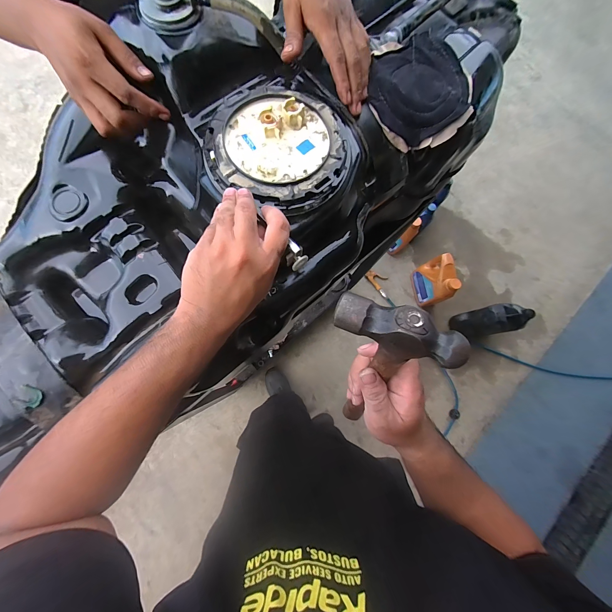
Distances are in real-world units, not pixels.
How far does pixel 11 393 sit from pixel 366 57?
63.9cm

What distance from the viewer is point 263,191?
324 mm

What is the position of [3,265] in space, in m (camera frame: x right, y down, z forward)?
(-0.419, -0.055, 0.386)

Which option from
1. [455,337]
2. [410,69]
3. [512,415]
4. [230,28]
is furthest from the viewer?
[512,415]

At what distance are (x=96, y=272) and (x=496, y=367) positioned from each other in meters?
1.846

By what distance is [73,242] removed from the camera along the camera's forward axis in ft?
1.295

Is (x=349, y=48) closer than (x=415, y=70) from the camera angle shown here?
Yes

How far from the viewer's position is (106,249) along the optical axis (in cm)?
40.0

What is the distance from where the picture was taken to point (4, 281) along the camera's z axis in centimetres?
39.2

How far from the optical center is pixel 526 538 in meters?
0.339

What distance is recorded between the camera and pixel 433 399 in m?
1.486

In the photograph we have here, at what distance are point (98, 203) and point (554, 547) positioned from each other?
2545mm

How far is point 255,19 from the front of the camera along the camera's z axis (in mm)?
347

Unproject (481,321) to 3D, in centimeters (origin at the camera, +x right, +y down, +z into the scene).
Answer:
(82.4, 7.4, 131.4)

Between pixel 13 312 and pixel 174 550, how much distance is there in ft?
4.956

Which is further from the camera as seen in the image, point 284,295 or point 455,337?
point 284,295

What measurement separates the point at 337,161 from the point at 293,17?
182mm

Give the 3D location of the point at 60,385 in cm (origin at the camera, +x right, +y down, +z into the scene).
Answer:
(-32.6, 10.5, 37.0)

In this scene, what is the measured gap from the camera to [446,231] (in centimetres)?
163.1

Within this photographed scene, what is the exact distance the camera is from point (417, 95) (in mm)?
391

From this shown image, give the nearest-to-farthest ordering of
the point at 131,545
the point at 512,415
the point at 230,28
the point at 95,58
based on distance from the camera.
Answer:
the point at 95,58
the point at 230,28
the point at 131,545
the point at 512,415

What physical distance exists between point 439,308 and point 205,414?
155.1 cm

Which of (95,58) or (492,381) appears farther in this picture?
(492,381)
